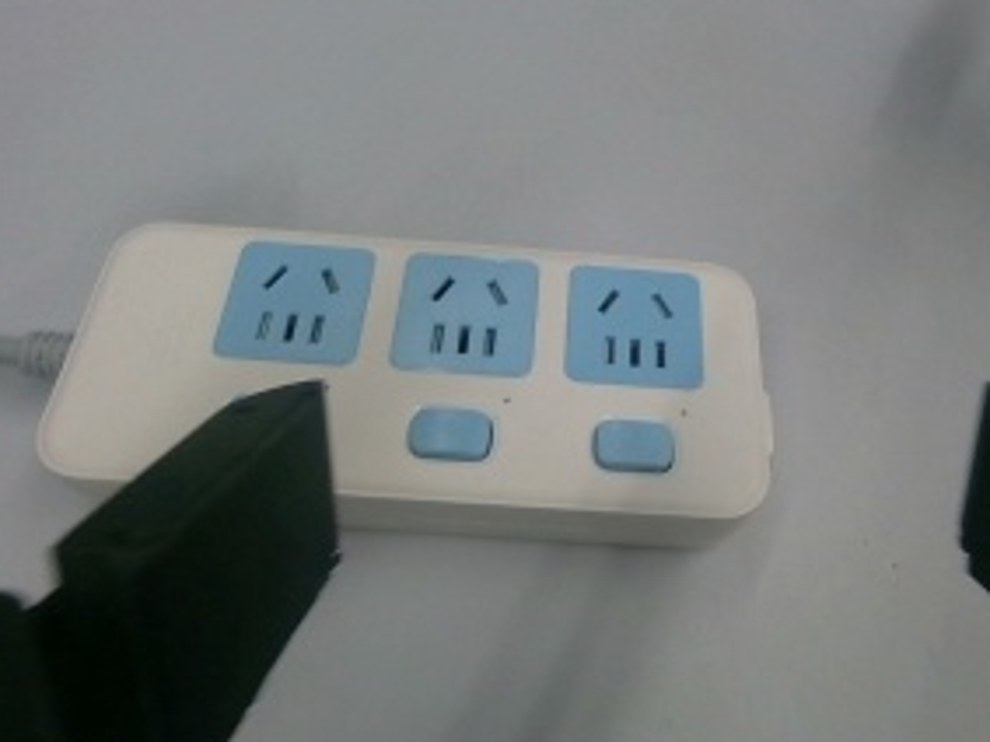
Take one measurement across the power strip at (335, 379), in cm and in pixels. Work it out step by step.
True span ~ 16.7 cm
Opposite edges: (70, 359), (767, 413)
Span in the image = sqrt((767 - 70)**2 + (413 - 359)**2) = 699 px
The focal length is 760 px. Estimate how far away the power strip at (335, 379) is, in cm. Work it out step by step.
Distance = focal length * true span / span in the image = 760 * 16.7 / 699 = 18.2 cm
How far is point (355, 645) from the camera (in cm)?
18.0
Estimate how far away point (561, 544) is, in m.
0.194
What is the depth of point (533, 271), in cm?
19.8
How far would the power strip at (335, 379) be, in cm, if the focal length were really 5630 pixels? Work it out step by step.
Distance = focal length * true span / span in the image = 5630 * 16.7 / 699 = 134.5 cm
